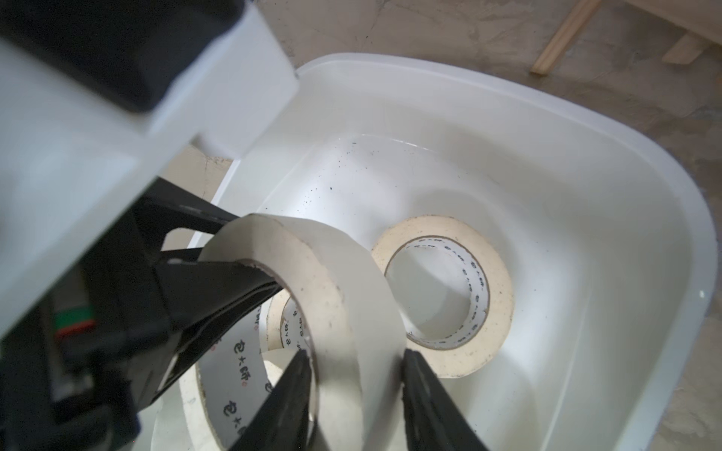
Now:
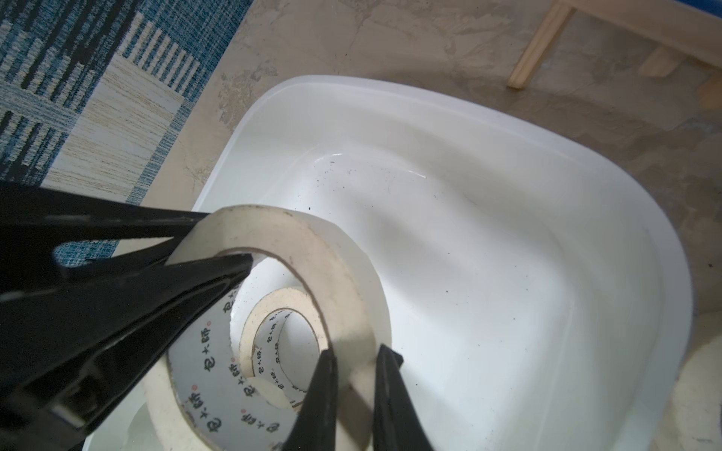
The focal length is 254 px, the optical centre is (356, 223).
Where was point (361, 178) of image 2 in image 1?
[384, 159]
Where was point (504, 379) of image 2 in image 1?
[525, 345]
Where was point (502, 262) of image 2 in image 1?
[524, 238]
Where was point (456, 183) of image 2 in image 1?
[480, 165]
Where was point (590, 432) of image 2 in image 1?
[620, 378]
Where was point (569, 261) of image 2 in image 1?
[588, 236]
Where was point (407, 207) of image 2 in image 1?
[430, 187]
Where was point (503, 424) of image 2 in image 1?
[524, 385]
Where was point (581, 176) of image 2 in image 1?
[617, 151]
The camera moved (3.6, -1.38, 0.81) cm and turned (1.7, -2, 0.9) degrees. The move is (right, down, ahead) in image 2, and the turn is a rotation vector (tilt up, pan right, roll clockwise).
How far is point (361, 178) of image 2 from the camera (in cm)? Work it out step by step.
Match in image 1: (384, 159)
Lens distortion: small
With the camera's turn undone = (384, 159) rotated by (-1.7, 2, -0.9) degrees = (392, 166)
Disparity in x = 392 − 361 = 31 px
Pixels from centre = 392 − 356 = 36 px
Depth = (focal length × move right − pixels from centre × move ahead) / disparity = (254 × 3.6 − 36 × 0.81) / 31 = (914.4 − 29.16) / 31 = 885.24 / 31 = 28.6 cm
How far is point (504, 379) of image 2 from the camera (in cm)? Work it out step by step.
Match in image 1: (525, 345)
Lens distortion: small, but non-square pixels can throw off triangulation
Depth ≈ 19.8 cm
